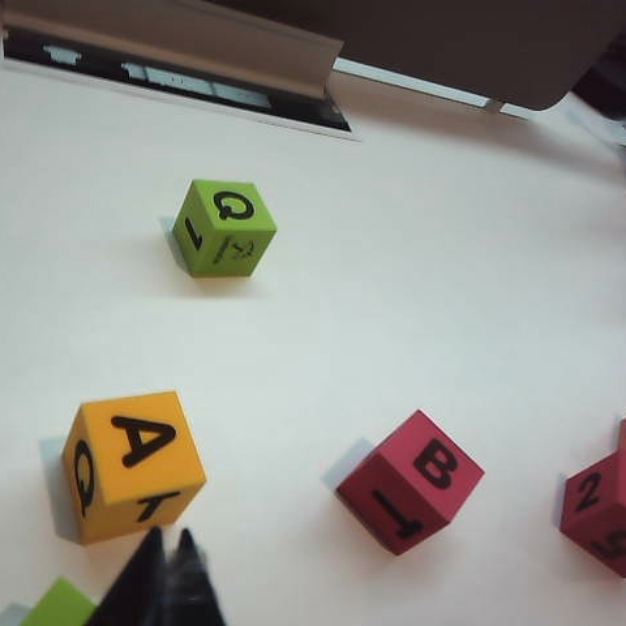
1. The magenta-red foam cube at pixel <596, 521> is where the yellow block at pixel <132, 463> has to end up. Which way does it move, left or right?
right
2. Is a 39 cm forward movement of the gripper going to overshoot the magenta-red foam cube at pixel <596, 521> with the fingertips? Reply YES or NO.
YES
